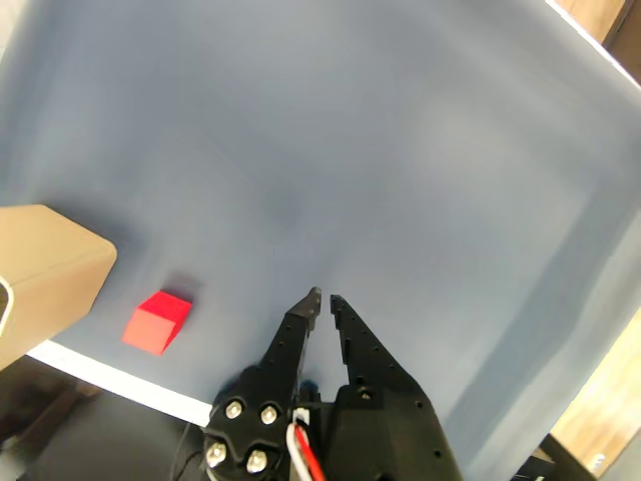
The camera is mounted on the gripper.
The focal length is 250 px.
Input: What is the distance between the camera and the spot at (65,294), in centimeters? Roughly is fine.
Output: Around 16 centimeters.
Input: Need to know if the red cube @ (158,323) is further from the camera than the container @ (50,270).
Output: yes
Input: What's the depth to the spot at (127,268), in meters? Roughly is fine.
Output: I'd estimate 0.21 meters.
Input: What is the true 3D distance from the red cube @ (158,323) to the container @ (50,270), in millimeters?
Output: Looks like 72 millimeters.
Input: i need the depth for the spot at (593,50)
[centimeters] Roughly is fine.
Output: The camera is 21 centimeters from the spot at (593,50).
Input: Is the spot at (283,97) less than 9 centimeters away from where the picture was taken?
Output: no
